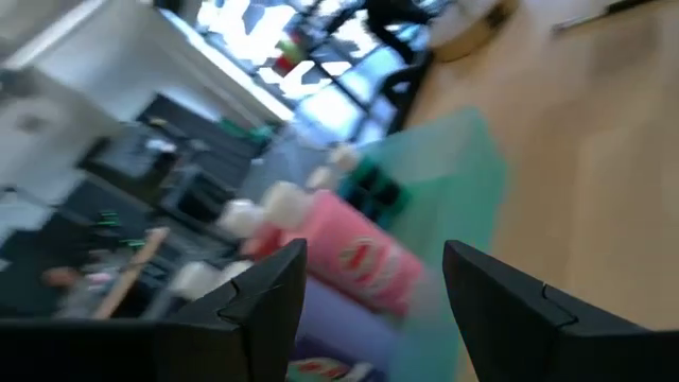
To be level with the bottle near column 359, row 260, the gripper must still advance 104 millimetres.
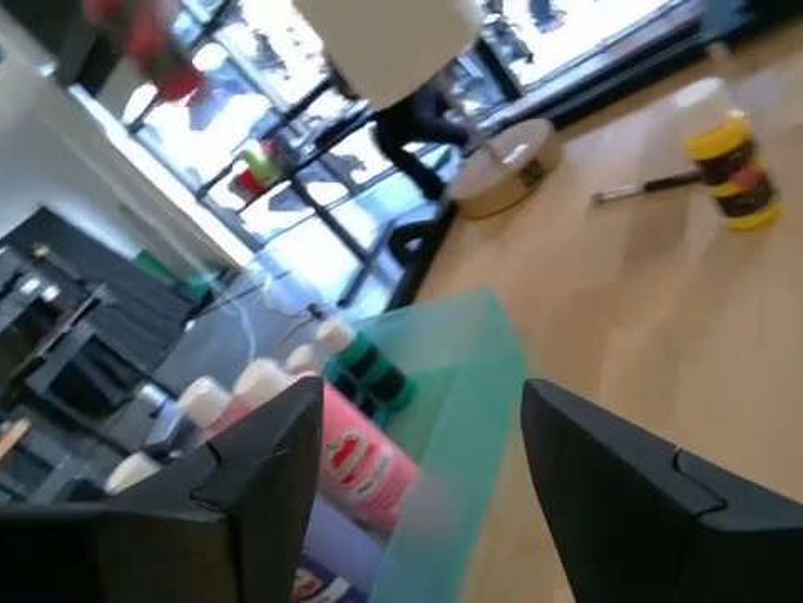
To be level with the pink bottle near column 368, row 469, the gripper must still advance 166 millimetres.
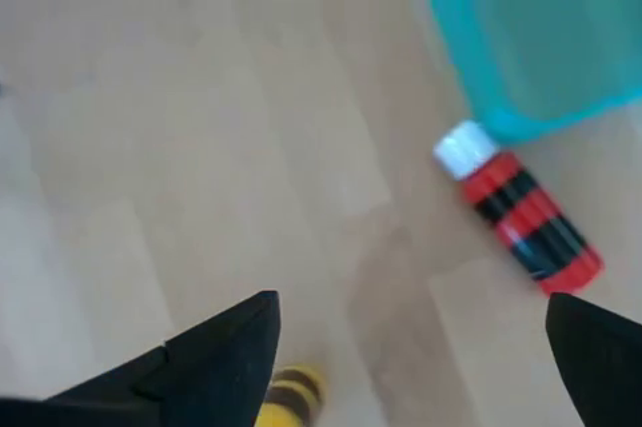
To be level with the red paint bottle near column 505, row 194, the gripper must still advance 121 millimetres.
